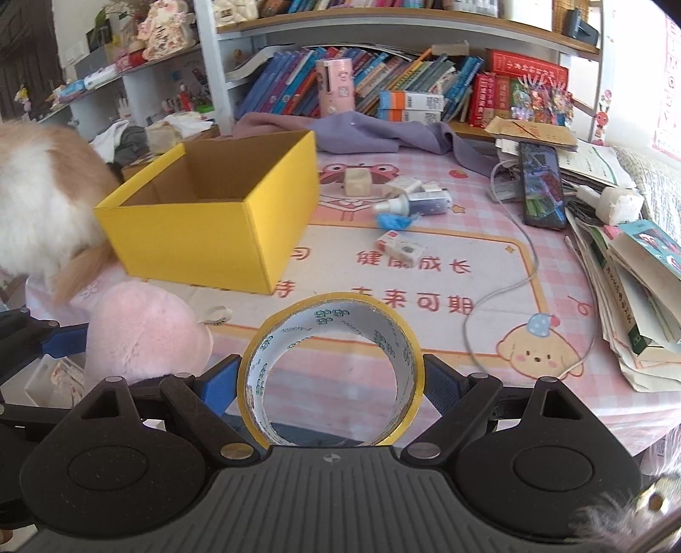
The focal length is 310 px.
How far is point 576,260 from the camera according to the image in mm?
349

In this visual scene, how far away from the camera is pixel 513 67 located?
535 millimetres

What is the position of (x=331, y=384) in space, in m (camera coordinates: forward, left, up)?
(0.270, -0.002, -0.089)

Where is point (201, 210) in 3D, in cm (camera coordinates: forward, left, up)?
(27.9, 12.1, 6.9)

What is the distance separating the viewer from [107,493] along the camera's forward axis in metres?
0.036

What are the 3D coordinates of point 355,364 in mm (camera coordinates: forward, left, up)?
(277, -23, -73)

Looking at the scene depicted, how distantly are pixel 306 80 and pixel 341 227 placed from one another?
1.683ft

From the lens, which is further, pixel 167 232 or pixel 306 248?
pixel 306 248

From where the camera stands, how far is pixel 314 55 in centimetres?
63.8

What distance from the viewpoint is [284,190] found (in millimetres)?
344

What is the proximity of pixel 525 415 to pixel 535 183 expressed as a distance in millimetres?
488

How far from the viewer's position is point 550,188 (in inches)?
15.86

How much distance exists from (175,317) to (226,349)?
0.494ft

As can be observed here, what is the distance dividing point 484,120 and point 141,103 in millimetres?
1078

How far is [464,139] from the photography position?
2.042 feet

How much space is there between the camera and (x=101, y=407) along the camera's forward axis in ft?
0.215

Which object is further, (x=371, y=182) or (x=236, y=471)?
(x=371, y=182)

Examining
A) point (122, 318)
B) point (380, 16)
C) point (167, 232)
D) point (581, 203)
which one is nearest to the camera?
point (122, 318)

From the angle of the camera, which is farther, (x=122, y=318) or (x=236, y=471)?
(x=122, y=318)

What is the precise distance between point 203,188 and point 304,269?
0.920ft

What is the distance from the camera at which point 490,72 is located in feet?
1.877

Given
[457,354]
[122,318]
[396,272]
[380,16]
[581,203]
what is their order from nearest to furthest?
1. [122,318]
2. [457,354]
3. [396,272]
4. [581,203]
5. [380,16]

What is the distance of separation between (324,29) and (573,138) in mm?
711
